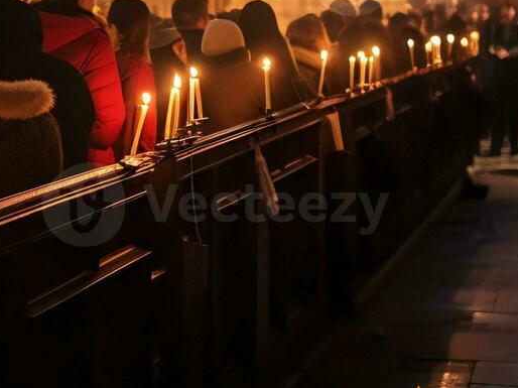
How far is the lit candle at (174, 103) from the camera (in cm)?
390.6
